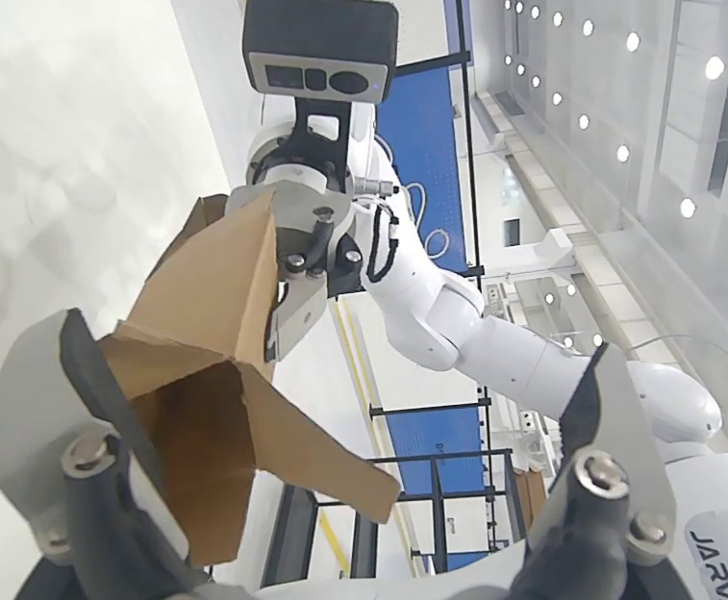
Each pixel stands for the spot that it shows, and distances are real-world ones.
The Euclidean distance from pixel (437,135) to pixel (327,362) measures 164 cm.
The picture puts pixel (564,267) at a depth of 596 cm.
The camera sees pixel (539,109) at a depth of 686 cm.
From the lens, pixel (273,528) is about 202 cm away.
